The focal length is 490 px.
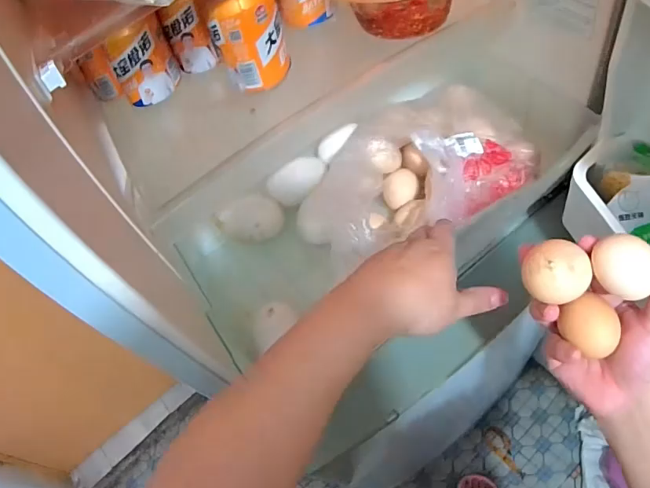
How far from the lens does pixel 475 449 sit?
4.113 feet

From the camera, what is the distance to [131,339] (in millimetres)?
284

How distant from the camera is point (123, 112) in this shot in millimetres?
491

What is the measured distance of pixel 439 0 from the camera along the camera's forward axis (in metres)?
0.44

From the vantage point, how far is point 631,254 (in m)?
0.26

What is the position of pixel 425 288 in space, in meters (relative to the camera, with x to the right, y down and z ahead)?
(0.067, 0.030, 0.322)

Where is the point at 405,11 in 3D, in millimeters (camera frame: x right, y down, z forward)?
(70, -228, 431)

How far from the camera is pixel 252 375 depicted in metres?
0.29

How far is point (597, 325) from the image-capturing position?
0.28 meters

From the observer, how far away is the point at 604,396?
29.1 cm

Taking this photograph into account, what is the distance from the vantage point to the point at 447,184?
459mm
